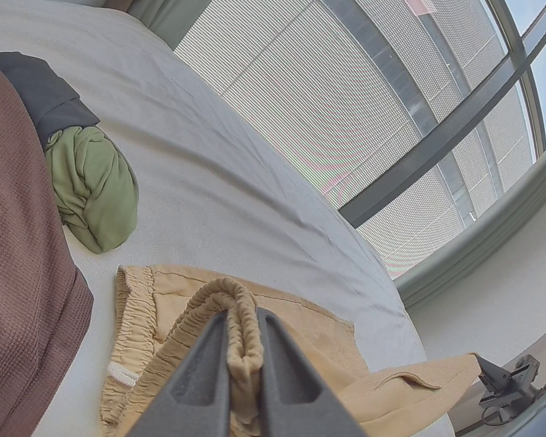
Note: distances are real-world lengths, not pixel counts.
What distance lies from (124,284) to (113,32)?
2.341 ft

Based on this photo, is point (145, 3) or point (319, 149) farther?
point (319, 149)

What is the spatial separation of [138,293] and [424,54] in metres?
1.574

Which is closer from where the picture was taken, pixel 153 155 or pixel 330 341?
pixel 153 155

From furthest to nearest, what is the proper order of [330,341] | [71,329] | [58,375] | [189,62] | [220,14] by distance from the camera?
1. [189,62]
2. [220,14]
3. [330,341]
4. [71,329]
5. [58,375]

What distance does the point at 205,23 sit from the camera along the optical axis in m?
0.853

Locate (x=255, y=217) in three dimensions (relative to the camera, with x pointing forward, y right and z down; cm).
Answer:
(47.1, -3.3, -0.1)

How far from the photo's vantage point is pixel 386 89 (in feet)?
3.704

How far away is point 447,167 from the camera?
1331 millimetres

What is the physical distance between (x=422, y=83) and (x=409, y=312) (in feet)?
5.508

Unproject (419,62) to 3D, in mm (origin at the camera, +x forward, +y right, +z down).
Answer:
(1048, 825, -805)

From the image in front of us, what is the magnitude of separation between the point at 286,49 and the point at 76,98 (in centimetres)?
106.1

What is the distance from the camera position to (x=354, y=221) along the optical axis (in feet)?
4.756

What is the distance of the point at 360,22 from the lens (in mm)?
917

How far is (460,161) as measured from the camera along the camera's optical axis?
131.7cm

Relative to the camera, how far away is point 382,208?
1409 millimetres

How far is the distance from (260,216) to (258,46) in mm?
914

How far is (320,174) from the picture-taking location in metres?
1.390

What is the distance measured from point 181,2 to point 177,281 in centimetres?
107.6

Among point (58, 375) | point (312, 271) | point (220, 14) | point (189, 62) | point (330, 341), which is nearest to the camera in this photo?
point (58, 375)

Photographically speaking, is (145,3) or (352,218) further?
(352,218)

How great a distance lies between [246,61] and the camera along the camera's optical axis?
986 millimetres

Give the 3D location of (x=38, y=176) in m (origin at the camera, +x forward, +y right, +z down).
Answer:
(0.132, -0.181, -0.027)
